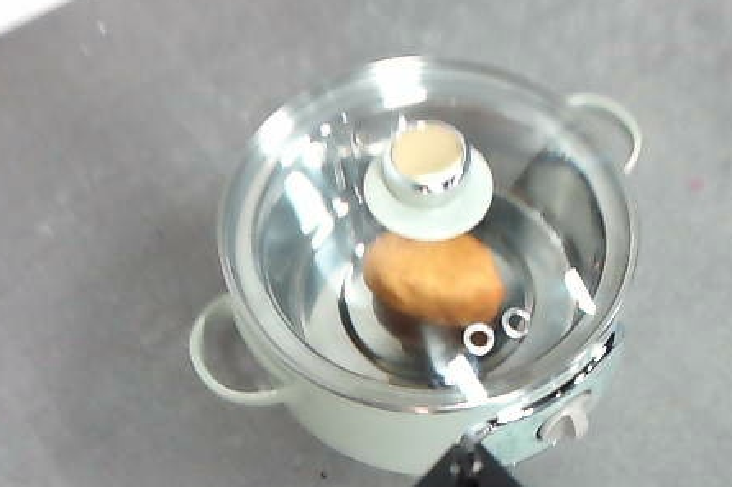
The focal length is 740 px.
what depth is the lid at <427, 235> at
No need to be exact. Don't use digits. Thirty-nine centimetres.
narrower than 50 centimetres, the lid at <427, 235>? (yes/no) Yes.
